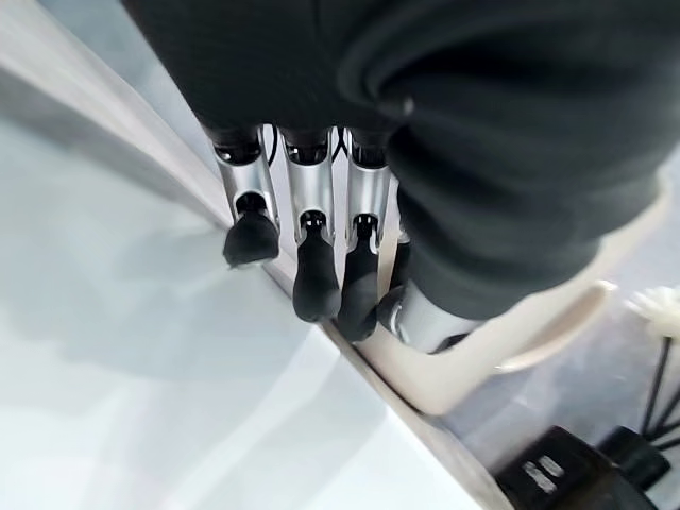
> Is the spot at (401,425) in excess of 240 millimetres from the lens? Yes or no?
No
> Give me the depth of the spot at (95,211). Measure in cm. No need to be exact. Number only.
9
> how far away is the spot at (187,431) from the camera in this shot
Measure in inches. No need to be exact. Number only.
3
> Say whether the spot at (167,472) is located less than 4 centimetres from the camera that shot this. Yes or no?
No
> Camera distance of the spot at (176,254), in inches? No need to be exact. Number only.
4
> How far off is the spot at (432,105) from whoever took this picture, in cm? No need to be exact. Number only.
5
